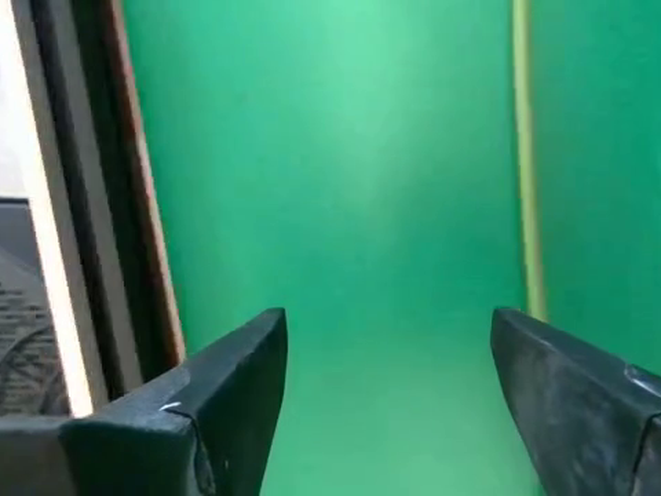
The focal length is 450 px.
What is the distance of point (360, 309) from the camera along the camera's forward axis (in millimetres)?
136

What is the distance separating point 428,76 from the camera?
0.123 meters

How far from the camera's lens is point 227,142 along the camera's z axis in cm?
13.7

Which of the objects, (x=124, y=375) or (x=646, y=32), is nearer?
(x=646, y=32)

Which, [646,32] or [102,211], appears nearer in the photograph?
[646,32]

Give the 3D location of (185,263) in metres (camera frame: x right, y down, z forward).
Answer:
(-0.046, 0.005, 0.142)

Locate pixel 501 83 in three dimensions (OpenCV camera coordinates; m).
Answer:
(0.047, -0.045, 0.120)

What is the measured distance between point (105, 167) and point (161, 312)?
0.047 metres

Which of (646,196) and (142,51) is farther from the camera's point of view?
(142,51)

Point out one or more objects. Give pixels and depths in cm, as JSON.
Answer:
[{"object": "thin green stem", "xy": [523, 153], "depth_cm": 12.2}]

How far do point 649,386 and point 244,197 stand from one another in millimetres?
110

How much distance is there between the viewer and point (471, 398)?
132 millimetres

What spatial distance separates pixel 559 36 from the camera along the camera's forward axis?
115 millimetres

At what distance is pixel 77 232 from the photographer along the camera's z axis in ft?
0.433

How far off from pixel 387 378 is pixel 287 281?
0.141 ft

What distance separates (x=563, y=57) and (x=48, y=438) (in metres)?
0.133

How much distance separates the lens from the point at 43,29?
0.421 ft

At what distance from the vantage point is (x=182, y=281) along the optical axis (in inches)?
5.63
